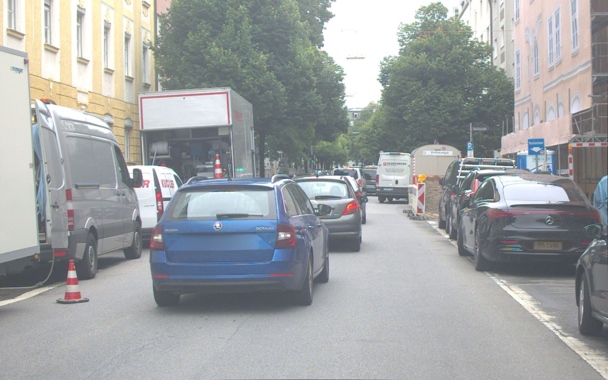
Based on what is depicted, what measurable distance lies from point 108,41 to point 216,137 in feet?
41.9

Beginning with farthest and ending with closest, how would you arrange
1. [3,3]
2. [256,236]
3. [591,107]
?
1. [591,107]
2. [3,3]
3. [256,236]

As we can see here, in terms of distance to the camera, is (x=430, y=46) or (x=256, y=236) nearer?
(x=256, y=236)

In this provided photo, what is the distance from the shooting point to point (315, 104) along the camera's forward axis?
194 ft

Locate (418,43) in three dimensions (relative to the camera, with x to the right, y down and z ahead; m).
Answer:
(7.08, -8.63, 66.10)

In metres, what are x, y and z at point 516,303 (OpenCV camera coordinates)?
(2.51, 1.36, 12.64)

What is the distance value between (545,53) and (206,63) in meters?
15.1

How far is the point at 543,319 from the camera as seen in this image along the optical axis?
36.8 feet

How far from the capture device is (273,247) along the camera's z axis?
1104cm

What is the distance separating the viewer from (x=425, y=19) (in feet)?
216

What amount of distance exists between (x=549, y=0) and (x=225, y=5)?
14.5m

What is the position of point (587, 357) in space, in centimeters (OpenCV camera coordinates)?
(234, 140, 891)

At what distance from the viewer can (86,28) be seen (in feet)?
129

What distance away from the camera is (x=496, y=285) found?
1483cm

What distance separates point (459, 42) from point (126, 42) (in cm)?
2389

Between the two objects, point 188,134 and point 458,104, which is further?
point 458,104

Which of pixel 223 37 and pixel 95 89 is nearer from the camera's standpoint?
pixel 95 89

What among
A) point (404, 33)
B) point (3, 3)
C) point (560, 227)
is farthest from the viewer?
point (404, 33)

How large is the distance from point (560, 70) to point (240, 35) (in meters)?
13.5

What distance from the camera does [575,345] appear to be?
9569mm

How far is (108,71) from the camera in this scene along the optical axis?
139 feet

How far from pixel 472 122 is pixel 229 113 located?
114 ft

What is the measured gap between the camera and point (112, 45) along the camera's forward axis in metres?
43.1
